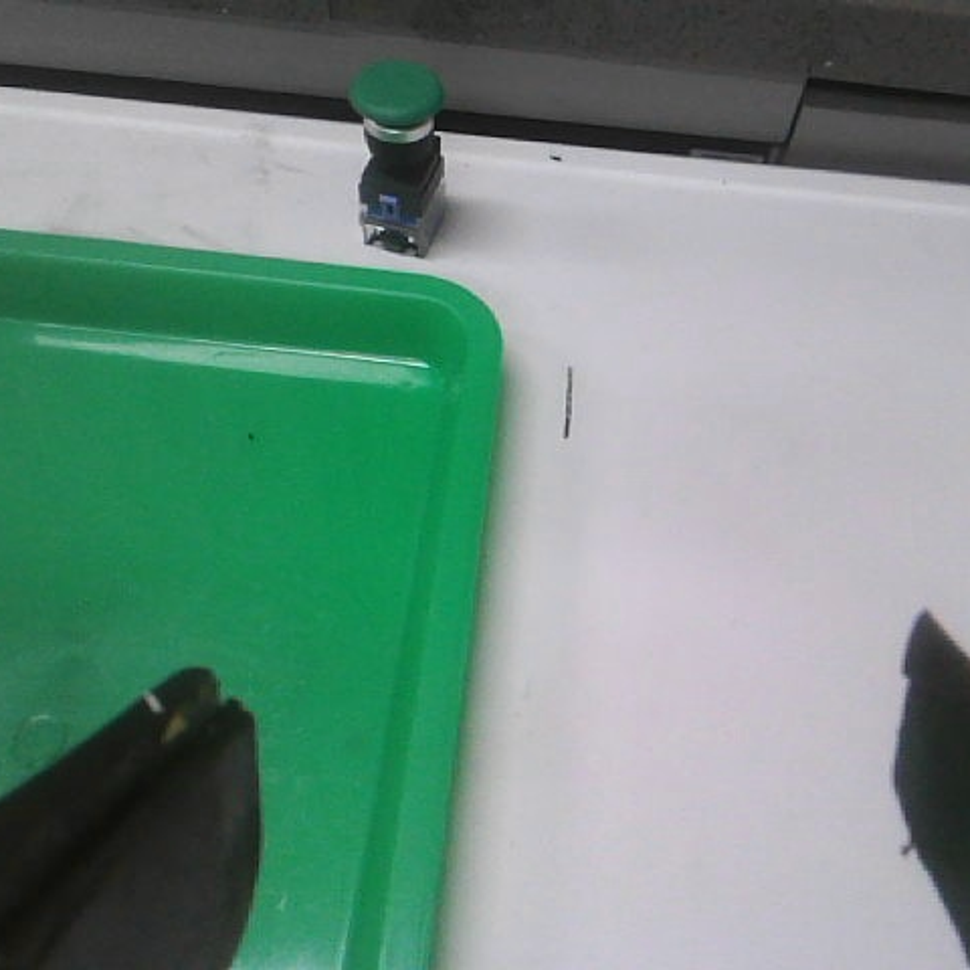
Is it true that the part of the green tray at (184, 459) is anywhere but the right half of the image?
yes
After spinning the image half a turn, is the green tray at (184, 459) on the right-hand side?
yes
